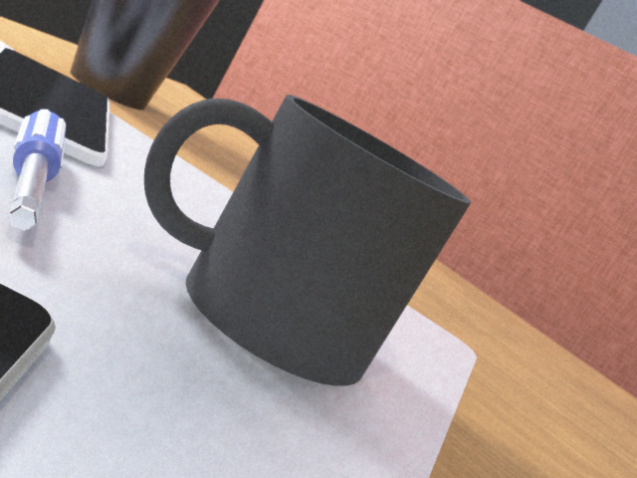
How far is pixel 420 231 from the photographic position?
281mm

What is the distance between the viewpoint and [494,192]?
2.330 feet

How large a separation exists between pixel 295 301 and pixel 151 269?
65 millimetres

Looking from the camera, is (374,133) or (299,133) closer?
(299,133)

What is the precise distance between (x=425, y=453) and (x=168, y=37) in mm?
369

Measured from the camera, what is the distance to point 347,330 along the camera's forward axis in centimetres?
28.7

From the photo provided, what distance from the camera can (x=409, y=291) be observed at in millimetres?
299

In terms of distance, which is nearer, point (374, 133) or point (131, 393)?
point (131, 393)

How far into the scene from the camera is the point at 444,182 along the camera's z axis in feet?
1.084

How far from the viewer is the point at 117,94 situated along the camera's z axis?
1.817 ft

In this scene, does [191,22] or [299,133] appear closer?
[299,133]

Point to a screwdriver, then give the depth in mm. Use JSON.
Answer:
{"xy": [36, 162], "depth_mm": 303}

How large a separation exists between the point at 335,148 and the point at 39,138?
12.9 centimetres

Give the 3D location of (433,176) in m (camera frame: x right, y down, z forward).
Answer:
(0.050, -0.027, 0.336)

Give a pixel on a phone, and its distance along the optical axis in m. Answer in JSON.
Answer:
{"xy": [60, 98], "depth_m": 0.444}

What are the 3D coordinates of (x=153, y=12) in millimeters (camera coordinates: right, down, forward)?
(-112, -154, 531)

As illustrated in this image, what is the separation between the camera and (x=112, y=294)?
0.882ft

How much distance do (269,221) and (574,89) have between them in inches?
19.03

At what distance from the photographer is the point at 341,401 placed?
0.289m
